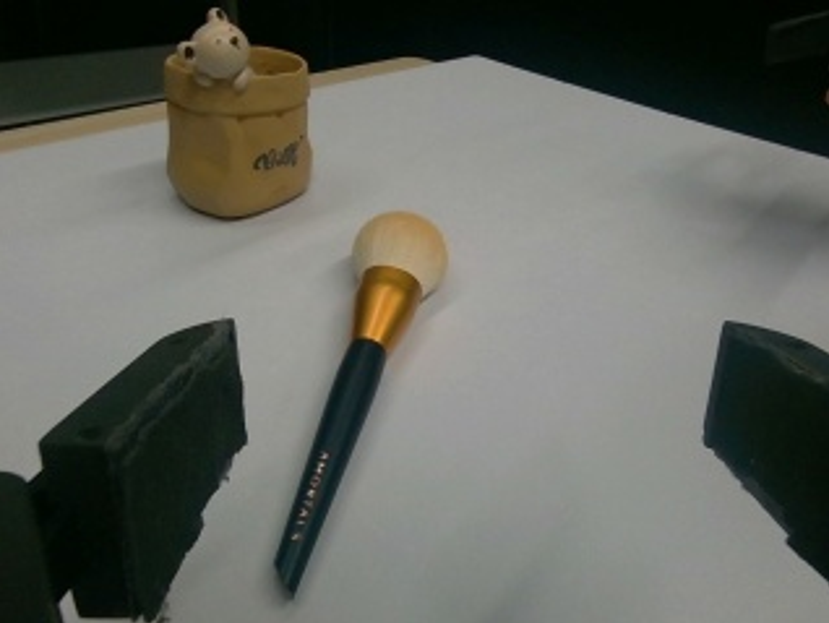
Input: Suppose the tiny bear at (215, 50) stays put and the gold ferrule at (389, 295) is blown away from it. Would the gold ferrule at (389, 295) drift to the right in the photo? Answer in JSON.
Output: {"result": "yes"}
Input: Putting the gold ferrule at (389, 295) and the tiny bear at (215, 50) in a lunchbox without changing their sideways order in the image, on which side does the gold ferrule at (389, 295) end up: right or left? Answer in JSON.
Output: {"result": "right"}
